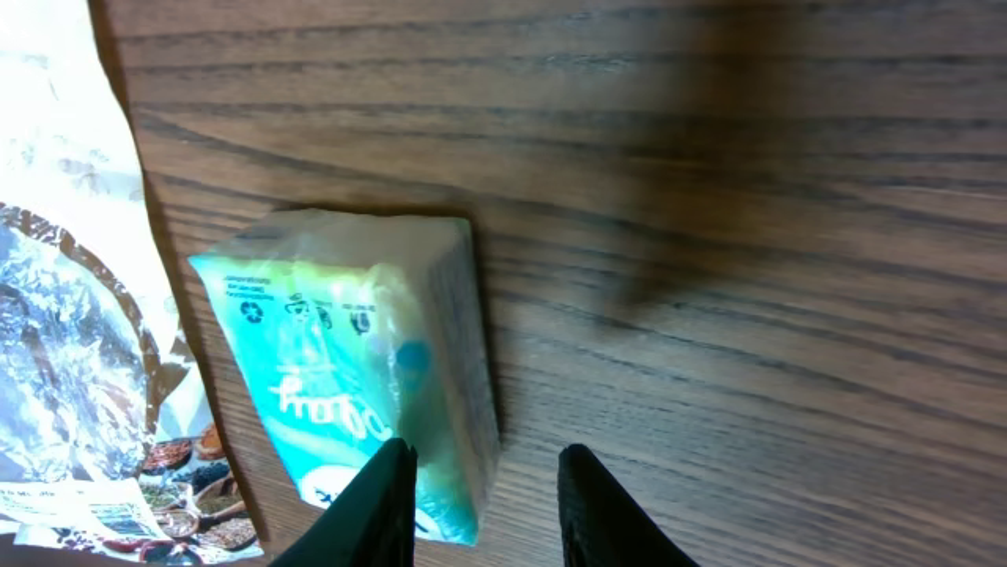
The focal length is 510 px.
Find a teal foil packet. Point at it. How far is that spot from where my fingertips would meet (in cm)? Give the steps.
Where the fingertips would meet: at (497, 469), depth: about 9.5 cm
Teal foil packet: at (340, 290), depth: about 8.9 cm
Forward = object depth - fingertip depth = 8.9 - 9.5 = -0.6 cm
Right of the fingertips: about -2.7 cm
Down from the fingertips: about -3.3 cm
Straight-line distance = sqrt(forward^2 + right^2 + down^2) = sqrt((-0.6)^2 + (-2.7)^2 + (-3.3)^2) = 4.3 cm
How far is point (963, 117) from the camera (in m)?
0.073
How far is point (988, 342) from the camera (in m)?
0.086
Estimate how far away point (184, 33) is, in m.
0.103
